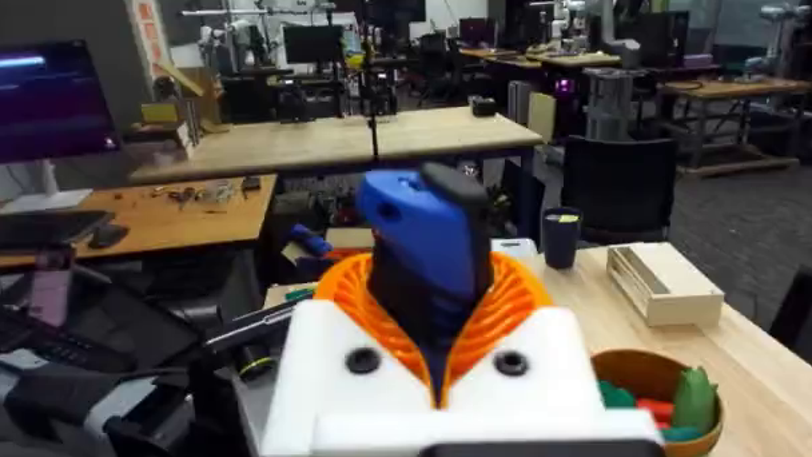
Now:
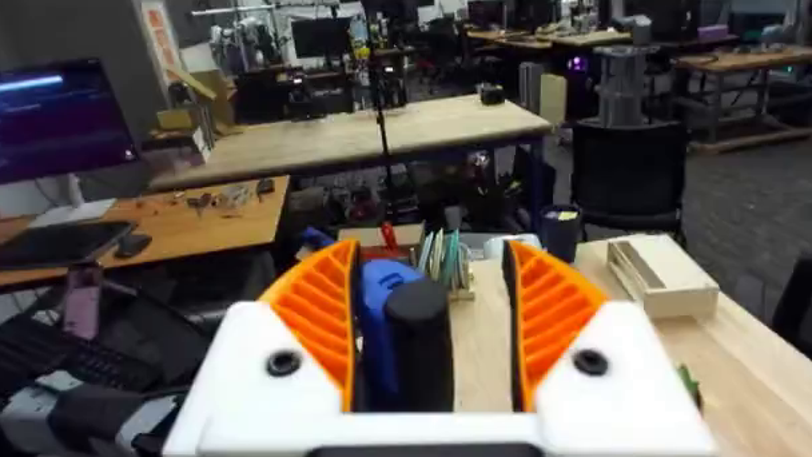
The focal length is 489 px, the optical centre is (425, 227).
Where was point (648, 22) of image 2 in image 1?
[637, 46]
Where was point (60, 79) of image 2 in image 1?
[42, 60]
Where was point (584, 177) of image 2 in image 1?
[574, 190]
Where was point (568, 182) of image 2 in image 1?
[558, 196]
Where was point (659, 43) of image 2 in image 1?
[646, 68]
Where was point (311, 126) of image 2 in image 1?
[300, 128]
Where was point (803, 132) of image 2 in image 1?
[782, 162]
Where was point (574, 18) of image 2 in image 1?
[564, 40]
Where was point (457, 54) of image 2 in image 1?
[447, 69]
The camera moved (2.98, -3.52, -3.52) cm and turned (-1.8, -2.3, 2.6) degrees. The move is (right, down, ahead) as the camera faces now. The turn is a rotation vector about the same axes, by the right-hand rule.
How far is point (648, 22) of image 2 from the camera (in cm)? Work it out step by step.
Same point in image 1: (637, 46)
Lens distortion: small
With the camera's turn undone = (637, 46) rotated by (1.8, 2.3, -2.6) degrees = (655, 15)
Shift in x = 655 - 648 = 7 px, too small to triangulate
Estimated depth ~ 383.9 cm
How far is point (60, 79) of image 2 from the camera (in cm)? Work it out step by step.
Same point in image 1: (42, 60)
Lens distortion: small
With the camera's turn undone = (42, 60) rotated by (1.8, 2.3, -2.6) degrees = (62, 65)
Shift in y = 65 - 79 = -14 px
Pixels from centre = 65 - 227 = -162 px
Depth = (focal length * move down - pixels from centre * move ahead) / shift = (489 * (-3.52) - (-162) * (-3.52)) / (-14) = (-1721.28 - 570.24) / (-14) = -2291.52 / (-14) = 163.7 cm
